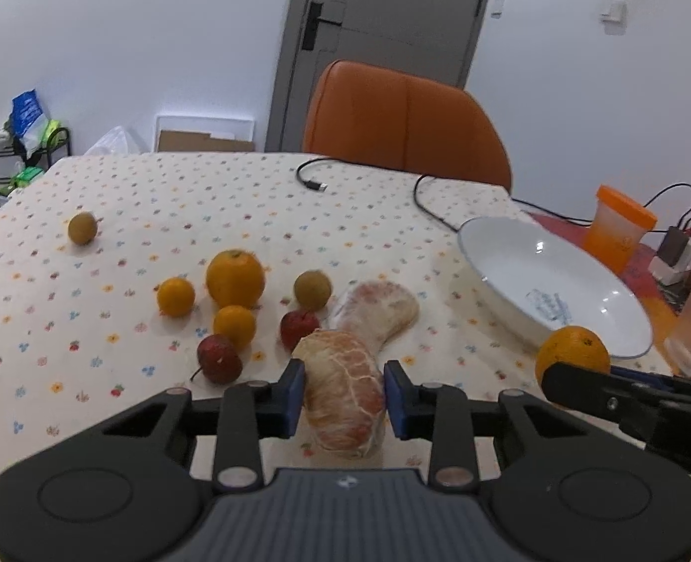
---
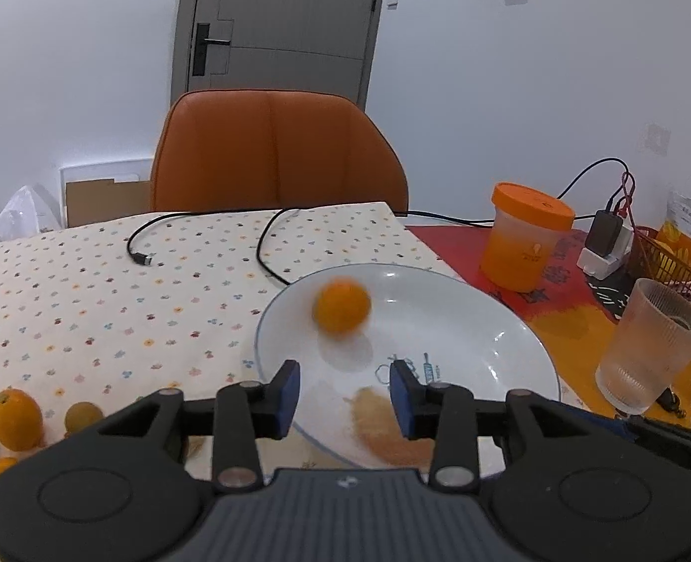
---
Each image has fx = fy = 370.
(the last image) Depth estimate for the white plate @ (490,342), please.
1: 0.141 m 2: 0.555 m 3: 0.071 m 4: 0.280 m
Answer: 4
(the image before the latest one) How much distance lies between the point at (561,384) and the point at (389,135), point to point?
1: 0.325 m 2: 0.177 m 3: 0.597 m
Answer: 3
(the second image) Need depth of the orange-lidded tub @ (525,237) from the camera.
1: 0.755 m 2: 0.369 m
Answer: 2
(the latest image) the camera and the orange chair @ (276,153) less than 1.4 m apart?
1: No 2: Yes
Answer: 2
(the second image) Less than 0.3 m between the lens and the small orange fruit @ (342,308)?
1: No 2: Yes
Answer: 2
